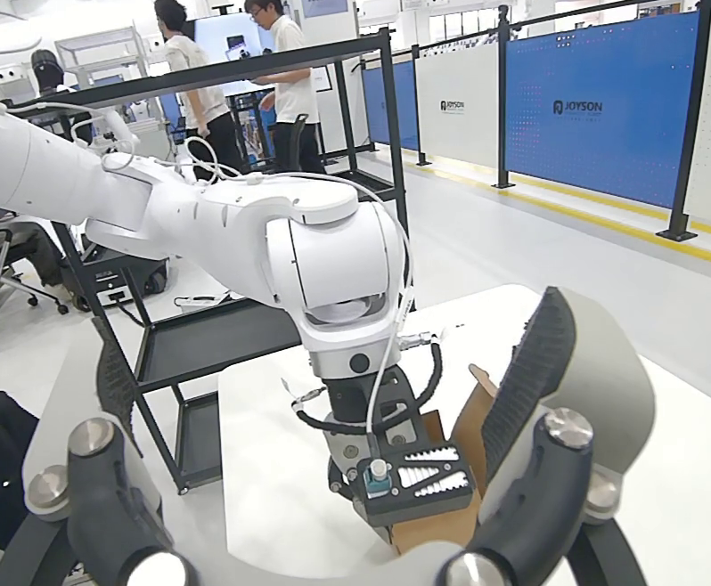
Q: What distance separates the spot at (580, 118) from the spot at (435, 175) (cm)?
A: about 103 cm
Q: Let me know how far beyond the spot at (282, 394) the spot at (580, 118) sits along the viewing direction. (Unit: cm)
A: about 134 cm
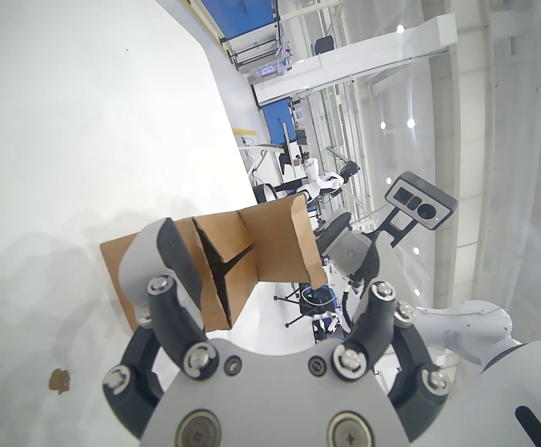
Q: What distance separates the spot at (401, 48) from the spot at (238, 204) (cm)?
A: about 514 cm
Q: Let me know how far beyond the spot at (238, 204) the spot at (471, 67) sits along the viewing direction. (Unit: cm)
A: about 248 cm
